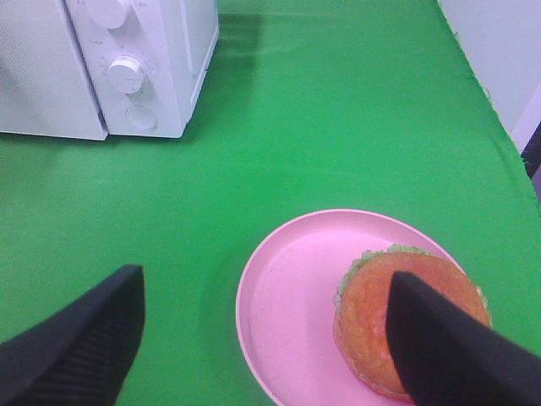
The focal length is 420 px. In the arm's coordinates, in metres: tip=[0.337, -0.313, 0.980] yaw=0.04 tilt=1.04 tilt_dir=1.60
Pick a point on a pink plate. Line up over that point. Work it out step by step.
Pink plate: at (287, 313)
Spot straight below the gripper: below the picture
Error right in the picture ≈ 0.024 m
Error up in the picture ≈ 0.091 m
Picture right, in the arm's axes = (cos(yaw), sin(yaw)) = (cos(0.04), sin(0.04)) = (0.999, 0.040)
Picture up, in the arm's axes = (-sin(yaw), cos(yaw)) = (-0.040, 0.999)
Move = error right × picture right + error up × picture up = 0.024 × (0.999, 0.040) + 0.091 × (-0.040, 0.999) = (0.020, 0.092) m
New position = tip + move = (0.337, -0.313) + (0.020, 0.092) = (0.357, -0.221) m
Distance to move = √(0.020² + 0.092²) = 0.094 m
Already lined up (within 0.02 m)? 0.094 ≥ 0.02, so no
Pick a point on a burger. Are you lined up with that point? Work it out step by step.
Burger: at (364, 309)
Spot straight below the gripper: below the picture
Error right in the picture ≈ 0.069 m
Error up in the picture ≈ 0.062 m
Picture right, in the arm's axes = (cos(yaw), sin(yaw)) = (cos(0.04), sin(0.04)) = (0.999, 0.040)
Picture up, in the arm's axes = (-sin(yaw), cos(yaw)) = (-0.040, 0.999)
Move = error right × picture right + error up × picture up = 0.069 × (0.999, 0.040) + 0.062 × (-0.040, 0.999) = (0.066, 0.065) m
New position = tip + move = (0.337, -0.313) + (0.066, 0.065) = (0.403, -0.248) m
Distance to move = √(0.066² + 0.065²) = 0.093 m
Lined up (within 0.02 m)? 0.093 ≥ 0.02, so no
